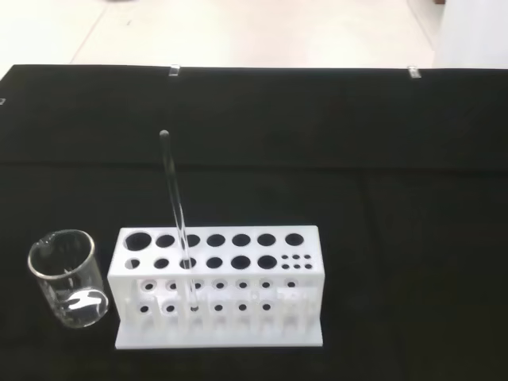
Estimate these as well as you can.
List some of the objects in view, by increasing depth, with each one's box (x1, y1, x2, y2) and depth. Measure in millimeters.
- glass stirring rod: [160, 130, 198, 312]; 443 mm
- glass beaker: [28, 229, 109, 328]; 555 mm

